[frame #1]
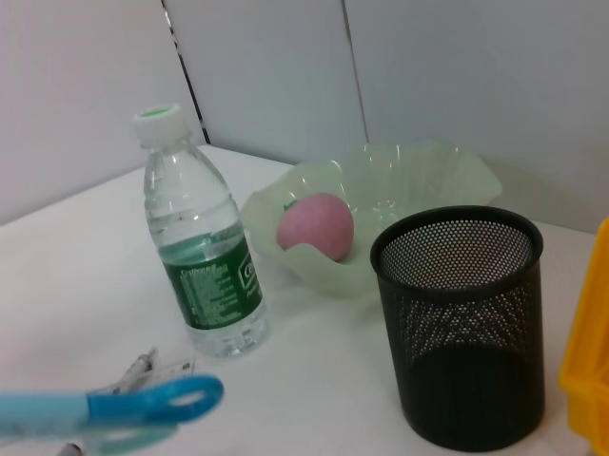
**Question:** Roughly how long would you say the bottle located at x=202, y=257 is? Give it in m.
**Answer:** 0.178 meters end to end.

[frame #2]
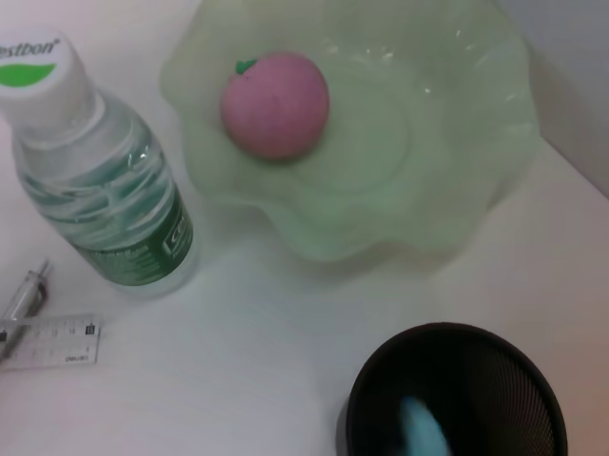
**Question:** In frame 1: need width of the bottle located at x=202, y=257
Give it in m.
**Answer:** Probably around 0.058 meters.

